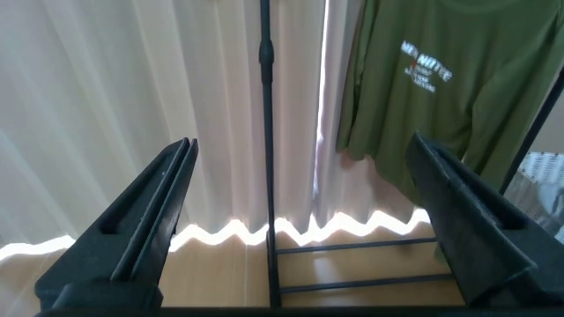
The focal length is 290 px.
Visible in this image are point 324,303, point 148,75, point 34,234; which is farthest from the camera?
point 34,234

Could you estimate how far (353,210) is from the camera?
1.241 m

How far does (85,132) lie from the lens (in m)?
0.933

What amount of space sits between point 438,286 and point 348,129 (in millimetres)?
684

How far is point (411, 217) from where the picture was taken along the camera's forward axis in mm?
1257

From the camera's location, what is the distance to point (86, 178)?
1052 millimetres

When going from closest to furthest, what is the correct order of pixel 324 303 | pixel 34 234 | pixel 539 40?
pixel 539 40 → pixel 324 303 → pixel 34 234

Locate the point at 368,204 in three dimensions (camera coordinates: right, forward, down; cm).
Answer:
(36.8, 120.2, 19.4)

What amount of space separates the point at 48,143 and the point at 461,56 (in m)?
1.214

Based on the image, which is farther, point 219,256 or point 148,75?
point 219,256

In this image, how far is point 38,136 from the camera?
0.935 m

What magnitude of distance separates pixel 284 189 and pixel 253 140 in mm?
287

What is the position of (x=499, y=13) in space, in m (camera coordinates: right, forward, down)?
(0.398, 0.523, -0.262)

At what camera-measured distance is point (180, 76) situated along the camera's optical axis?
0.811 metres

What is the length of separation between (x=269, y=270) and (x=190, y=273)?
316 millimetres

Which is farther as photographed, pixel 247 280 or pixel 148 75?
pixel 247 280

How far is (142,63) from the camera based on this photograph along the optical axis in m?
0.825

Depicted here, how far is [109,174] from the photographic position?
1.046 meters

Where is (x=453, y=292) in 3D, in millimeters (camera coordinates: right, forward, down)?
(629, 1041, 490)

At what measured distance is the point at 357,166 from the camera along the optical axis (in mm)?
1097

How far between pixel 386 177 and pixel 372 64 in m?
0.346

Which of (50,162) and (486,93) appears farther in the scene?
(50,162)

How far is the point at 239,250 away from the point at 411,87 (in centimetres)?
90.3
